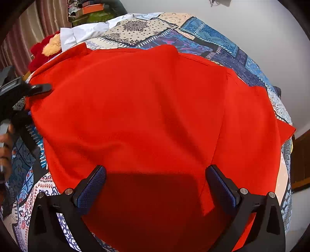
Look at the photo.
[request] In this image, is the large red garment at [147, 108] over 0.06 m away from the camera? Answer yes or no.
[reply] Yes
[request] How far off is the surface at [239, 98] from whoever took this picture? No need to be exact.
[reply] 0.14 m
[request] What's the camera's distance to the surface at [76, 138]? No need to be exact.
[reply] 0.11 m
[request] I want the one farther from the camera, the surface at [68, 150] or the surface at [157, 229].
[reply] The surface at [68, 150]
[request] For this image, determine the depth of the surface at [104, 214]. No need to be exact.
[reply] 0.09 m
